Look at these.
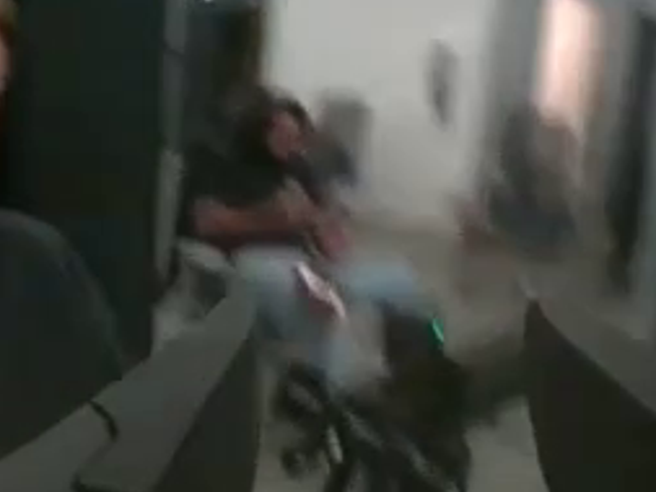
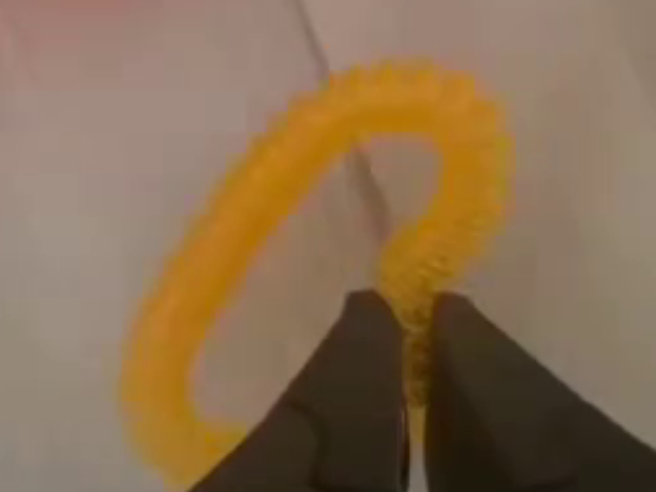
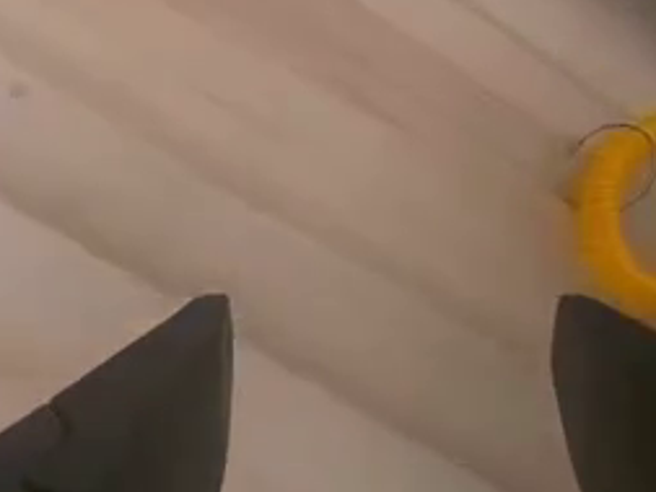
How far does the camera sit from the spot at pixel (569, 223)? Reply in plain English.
From the viewpoint of this photo, the spot at pixel (569, 223) is 0.21 m away.
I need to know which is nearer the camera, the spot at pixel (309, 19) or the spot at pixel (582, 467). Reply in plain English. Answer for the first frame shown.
Measured from the camera, the closer of the spot at pixel (309, 19) and the spot at pixel (582, 467) is the spot at pixel (582, 467).
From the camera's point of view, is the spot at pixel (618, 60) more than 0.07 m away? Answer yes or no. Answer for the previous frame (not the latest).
Yes
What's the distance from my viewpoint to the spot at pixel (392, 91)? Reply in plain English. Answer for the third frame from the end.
The spot at pixel (392, 91) is at a depth of 4.42 m.
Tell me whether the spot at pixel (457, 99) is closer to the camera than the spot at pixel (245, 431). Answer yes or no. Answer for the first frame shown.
No
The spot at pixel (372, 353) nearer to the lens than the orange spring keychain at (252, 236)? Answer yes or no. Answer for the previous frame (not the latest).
Yes
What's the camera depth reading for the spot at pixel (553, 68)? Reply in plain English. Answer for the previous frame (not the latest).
The distance from the camera to the spot at pixel (553, 68) is 0.13 m.
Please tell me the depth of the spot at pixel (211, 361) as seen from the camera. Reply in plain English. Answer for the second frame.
The spot at pixel (211, 361) sits 0.14 m from the camera.
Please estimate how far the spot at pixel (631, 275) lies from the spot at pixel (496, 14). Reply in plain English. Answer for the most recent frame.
Measured in 3D, the distance from the spot at pixel (631, 275) to the spot at pixel (496, 14) is 0.07 m.
